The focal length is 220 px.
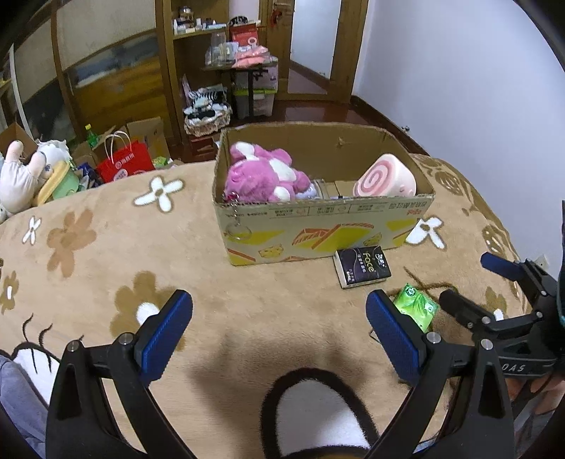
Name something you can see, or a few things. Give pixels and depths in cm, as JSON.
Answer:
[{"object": "green tissue pack", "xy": [416, 307], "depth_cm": 20.0}, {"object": "pink plush toy", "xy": [263, 173], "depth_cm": 17.8}, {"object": "blanket", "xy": [106, 254], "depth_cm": 25.6}, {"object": "dark tissue pack", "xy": [362, 266], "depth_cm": 24.4}, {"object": "open cardboard box", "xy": [317, 233], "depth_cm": 22.5}, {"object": "red bag", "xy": [123, 164], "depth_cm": 68.5}]

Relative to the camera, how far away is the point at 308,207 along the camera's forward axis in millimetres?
189

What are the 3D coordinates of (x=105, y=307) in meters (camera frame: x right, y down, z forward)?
(-0.236, 0.104, 0.210)

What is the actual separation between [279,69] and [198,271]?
1.844 metres

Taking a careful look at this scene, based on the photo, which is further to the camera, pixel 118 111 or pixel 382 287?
pixel 118 111

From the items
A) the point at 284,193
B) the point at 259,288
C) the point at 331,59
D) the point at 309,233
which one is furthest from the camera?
the point at 331,59

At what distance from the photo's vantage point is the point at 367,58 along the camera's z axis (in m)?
1.408

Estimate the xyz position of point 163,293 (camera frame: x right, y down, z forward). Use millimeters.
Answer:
(-142, 77, 231)

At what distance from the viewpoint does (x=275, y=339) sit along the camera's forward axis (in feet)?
0.693

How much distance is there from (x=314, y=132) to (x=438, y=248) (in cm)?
26.5

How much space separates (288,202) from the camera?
0.182 meters

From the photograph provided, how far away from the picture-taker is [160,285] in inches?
9.34

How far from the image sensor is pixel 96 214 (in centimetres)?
30.0

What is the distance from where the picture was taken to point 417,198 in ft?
0.647

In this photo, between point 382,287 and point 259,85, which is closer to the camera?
point 382,287

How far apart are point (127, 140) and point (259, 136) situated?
29.03 inches

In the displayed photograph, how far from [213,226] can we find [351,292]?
20.4cm

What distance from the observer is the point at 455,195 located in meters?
0.363
